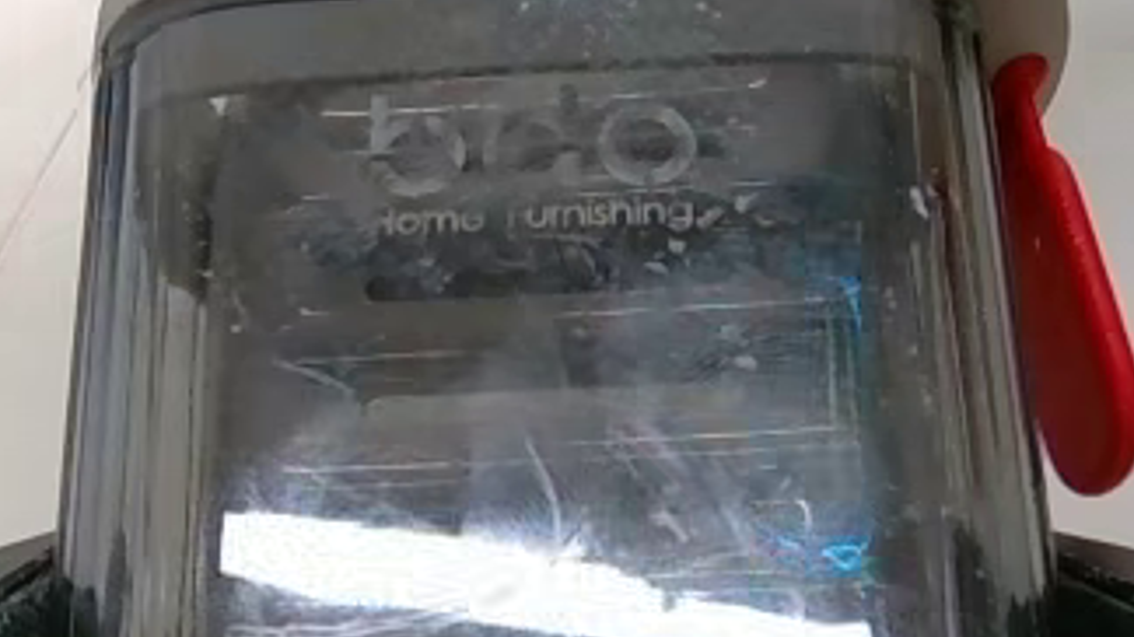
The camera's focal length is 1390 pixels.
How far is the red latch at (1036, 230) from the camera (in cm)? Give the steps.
Real span ~ 3.0 cm
Edges: (994, 91), (1115, 486)
Span in pixels = sqrt((1115 - 994)**2 + (486 - 91)**2) = 413 px
Depth = focal length * real span / span in pixels = 1390 * 3.0 / 413 = 10.1 cm
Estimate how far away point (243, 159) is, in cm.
9.5
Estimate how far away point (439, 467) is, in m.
0.091
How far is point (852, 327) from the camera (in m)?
0.089
